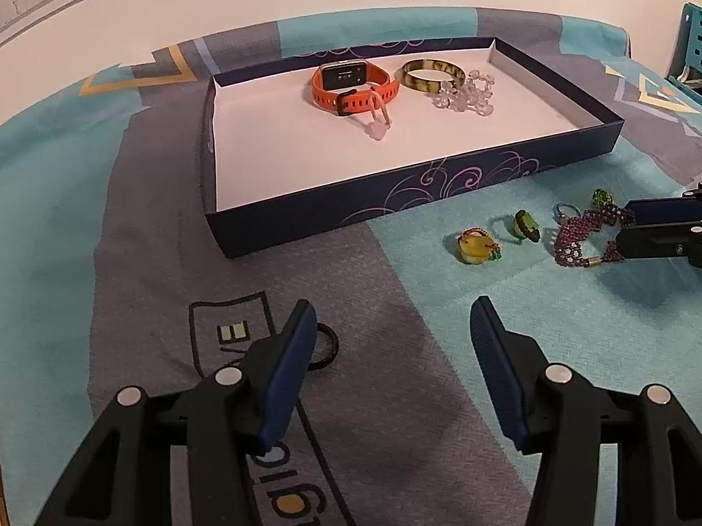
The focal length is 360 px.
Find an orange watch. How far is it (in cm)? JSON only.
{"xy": [338, 75], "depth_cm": 29.1}
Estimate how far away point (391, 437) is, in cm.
11.6
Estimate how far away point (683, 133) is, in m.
0.301
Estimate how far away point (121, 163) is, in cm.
22.3
